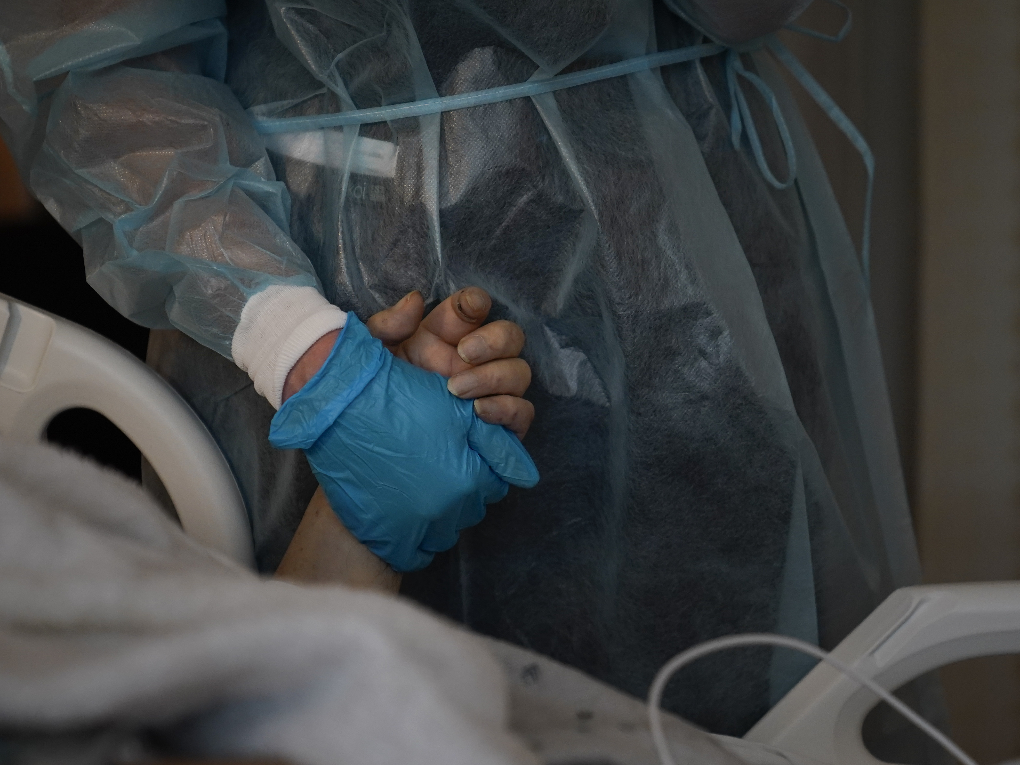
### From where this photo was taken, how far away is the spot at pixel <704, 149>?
approx. 97.0 centimeters

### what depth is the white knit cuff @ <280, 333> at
approx. 81.7 centimeters

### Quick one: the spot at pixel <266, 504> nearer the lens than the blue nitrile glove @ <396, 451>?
no

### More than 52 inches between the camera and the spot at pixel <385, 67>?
no

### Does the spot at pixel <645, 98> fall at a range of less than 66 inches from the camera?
yes

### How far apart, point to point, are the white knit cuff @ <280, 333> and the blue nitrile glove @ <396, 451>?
approx. 9.6 centimeters

